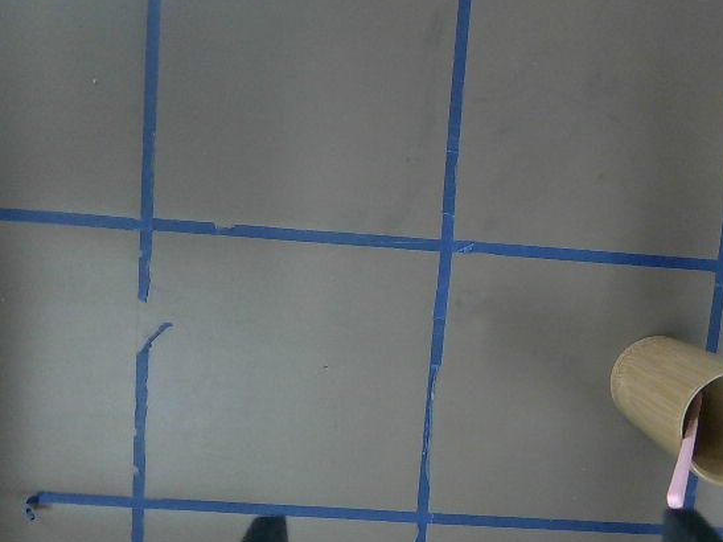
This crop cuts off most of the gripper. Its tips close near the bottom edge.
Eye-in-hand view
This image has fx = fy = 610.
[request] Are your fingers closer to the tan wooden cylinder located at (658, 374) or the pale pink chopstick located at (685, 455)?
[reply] Should be the pale pink chopstick.
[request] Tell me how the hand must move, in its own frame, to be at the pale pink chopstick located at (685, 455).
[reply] Measured from the fingertips in the gripper's frame, the pale pink chopstick located at (685, 455) lies 14.8 cm right, 6.1 cm down and 21.4 cm forward.
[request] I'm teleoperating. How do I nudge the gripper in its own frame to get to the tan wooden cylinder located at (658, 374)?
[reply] The gripper should go 15.8 cm right, 2.7 cm down and 29.0 cm forward.
